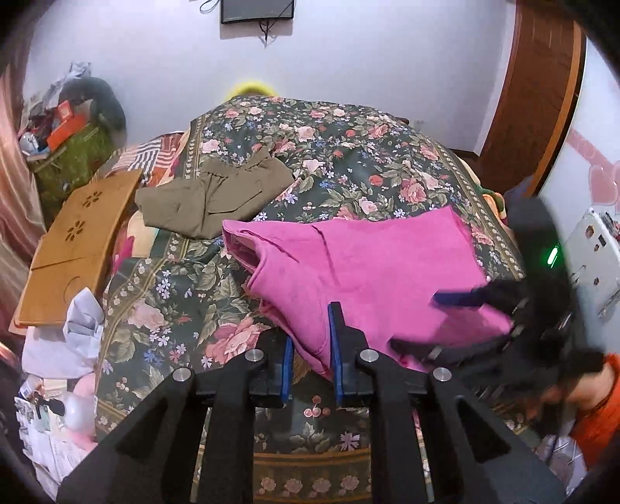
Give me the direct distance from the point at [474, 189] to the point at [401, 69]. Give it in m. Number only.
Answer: 1.412
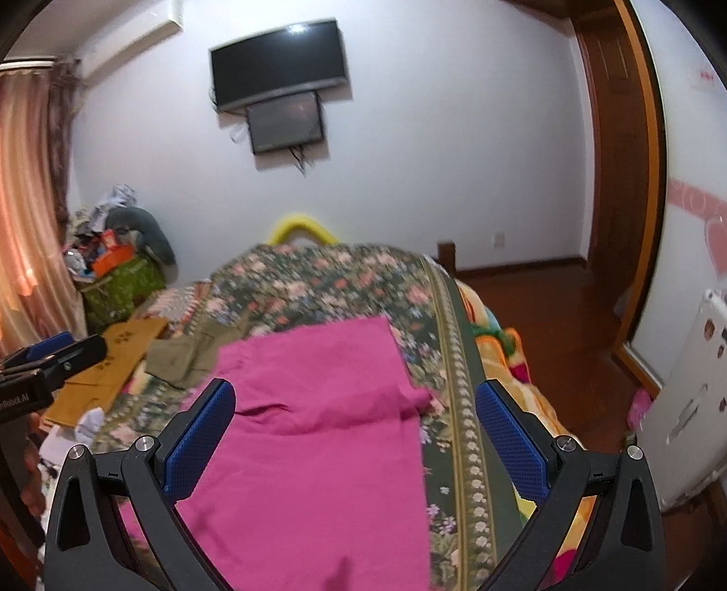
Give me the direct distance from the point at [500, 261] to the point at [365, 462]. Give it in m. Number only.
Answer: 1.899
